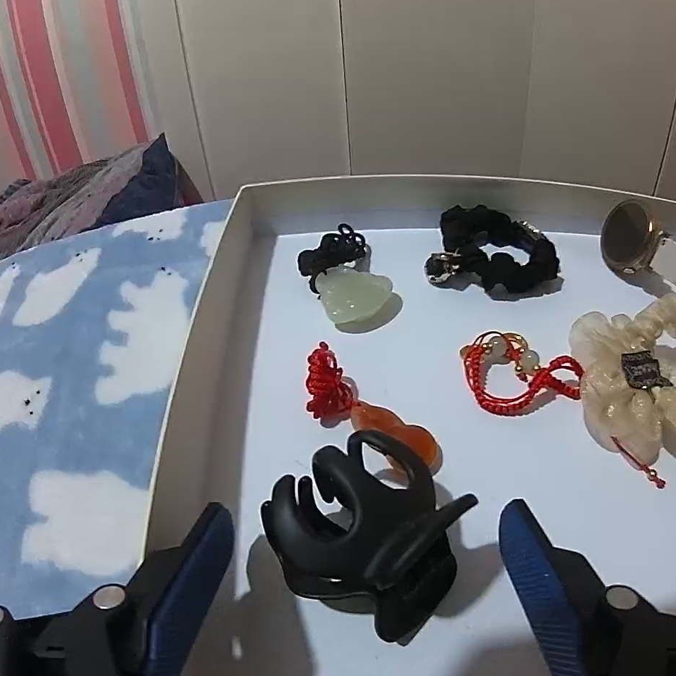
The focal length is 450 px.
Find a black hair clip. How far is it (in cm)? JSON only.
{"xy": [393, 556], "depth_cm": 9.4}
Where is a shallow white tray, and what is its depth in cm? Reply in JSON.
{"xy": [281, 670], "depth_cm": 10.8}
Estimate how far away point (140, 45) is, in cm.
97.5
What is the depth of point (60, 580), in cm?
12.0
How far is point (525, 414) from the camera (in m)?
0.16
